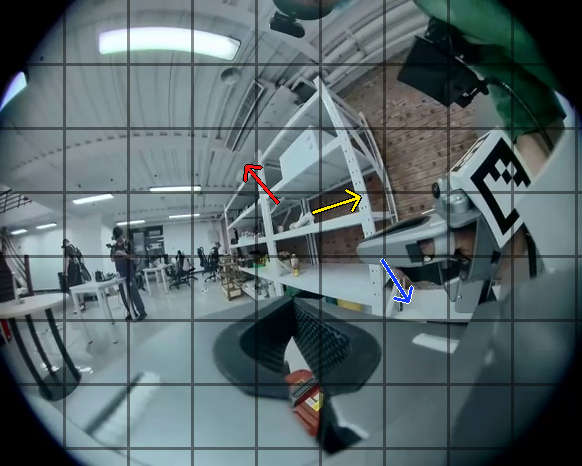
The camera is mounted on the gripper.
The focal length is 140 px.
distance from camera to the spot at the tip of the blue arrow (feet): 2.8
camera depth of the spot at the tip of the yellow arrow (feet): 2.0
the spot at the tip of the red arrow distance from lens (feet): 10.5
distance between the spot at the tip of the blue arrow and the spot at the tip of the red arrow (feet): 12.6
